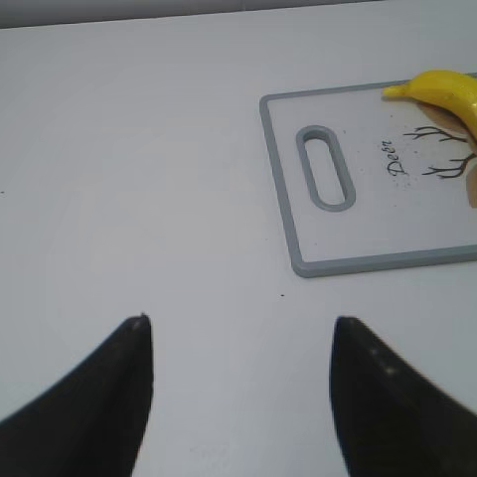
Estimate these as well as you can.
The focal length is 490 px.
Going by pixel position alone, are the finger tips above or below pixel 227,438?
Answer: above
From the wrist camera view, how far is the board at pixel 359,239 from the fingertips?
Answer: about 30.6 centimeters
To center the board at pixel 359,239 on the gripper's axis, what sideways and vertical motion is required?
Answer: 10.2 centimeters right, then 8.3 centimeters down
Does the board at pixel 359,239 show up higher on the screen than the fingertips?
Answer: yes
